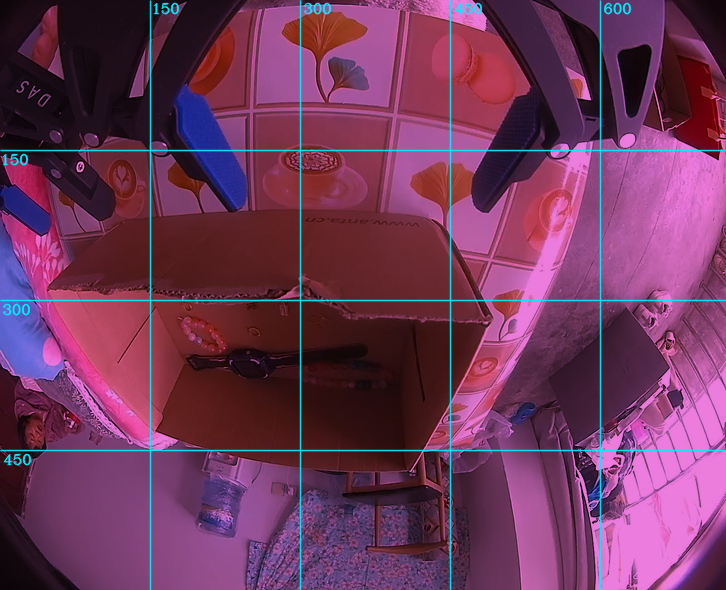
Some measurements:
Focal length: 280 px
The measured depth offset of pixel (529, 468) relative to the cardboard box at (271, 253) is 93.9 centimetres.
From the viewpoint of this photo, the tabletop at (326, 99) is 15.3 centimetres away.
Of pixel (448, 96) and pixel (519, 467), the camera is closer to pixel (448, 96).
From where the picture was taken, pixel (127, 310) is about 21.2 centimetres away.
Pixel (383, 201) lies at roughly 19.6 centimetres from the camera.
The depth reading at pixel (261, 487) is 140.1 centimetres.
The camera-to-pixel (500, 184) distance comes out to 8.3 centimetres.
